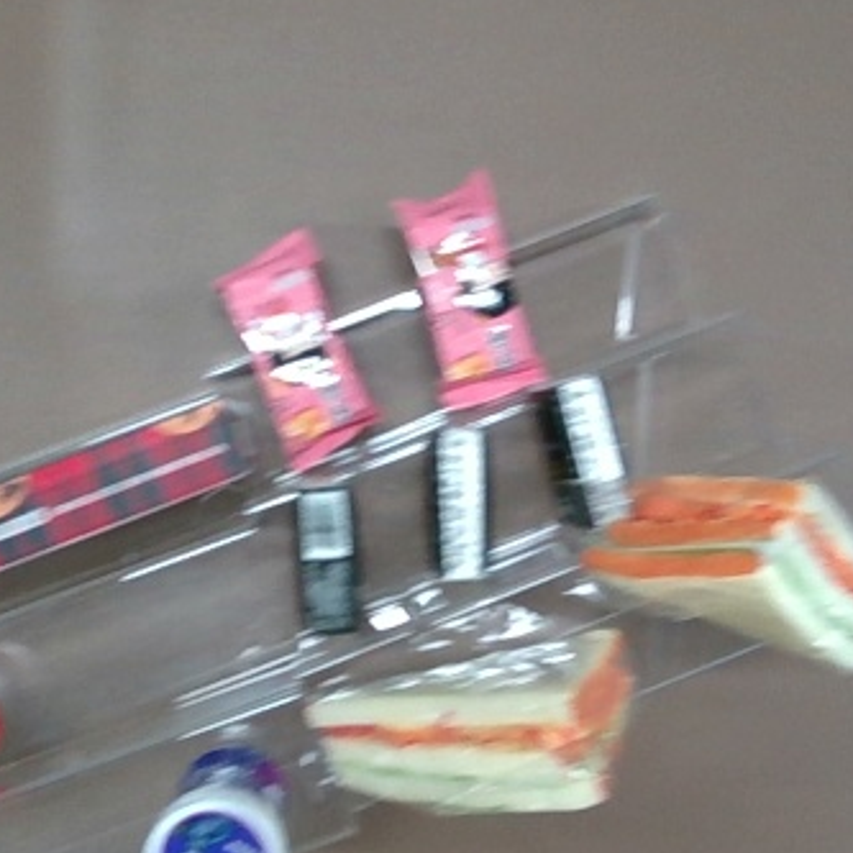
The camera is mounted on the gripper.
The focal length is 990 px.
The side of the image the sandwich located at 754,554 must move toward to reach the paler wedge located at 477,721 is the left.
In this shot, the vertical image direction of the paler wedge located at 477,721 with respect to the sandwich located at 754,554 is down.
